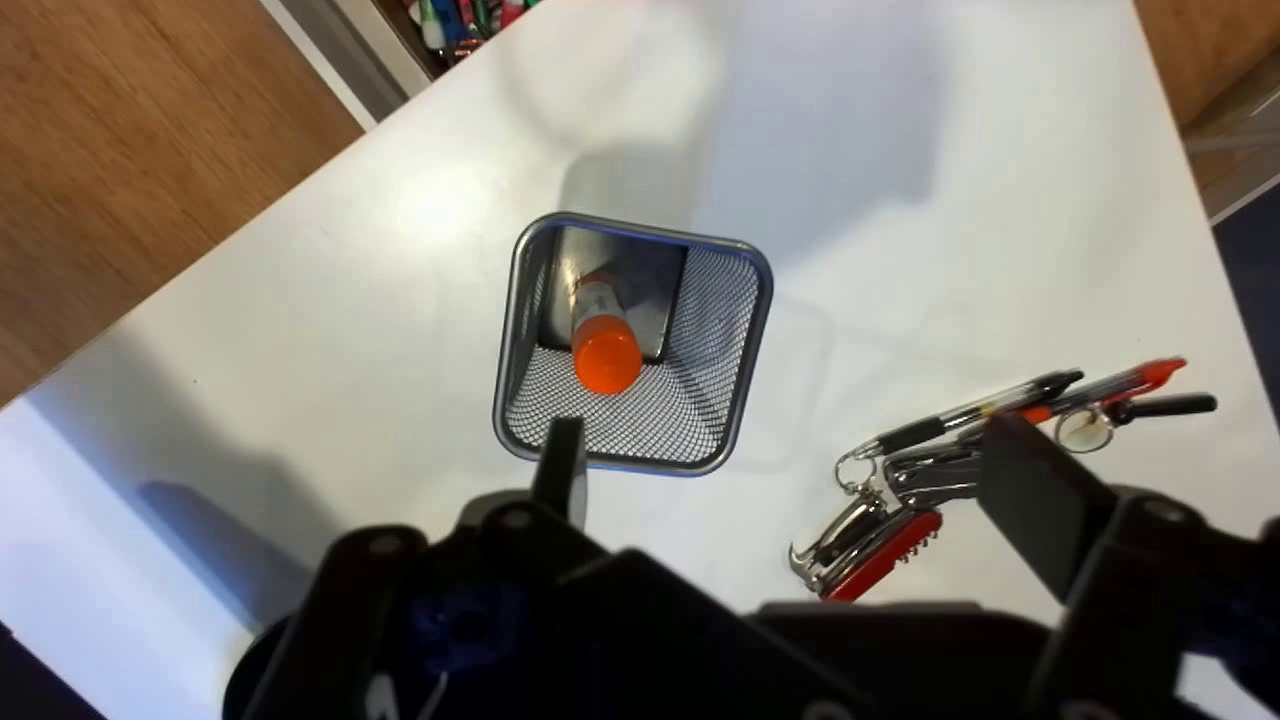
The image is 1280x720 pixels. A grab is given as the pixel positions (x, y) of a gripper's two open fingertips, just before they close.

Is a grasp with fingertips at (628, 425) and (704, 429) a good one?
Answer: No

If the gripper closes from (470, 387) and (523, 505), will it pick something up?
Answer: No

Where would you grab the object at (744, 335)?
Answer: [[580, 424], [750, 430]]

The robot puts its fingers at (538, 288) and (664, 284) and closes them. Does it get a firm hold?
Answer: No

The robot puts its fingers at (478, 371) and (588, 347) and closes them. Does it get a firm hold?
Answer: No

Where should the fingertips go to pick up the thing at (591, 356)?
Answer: [[547, 353], [657, 331]]

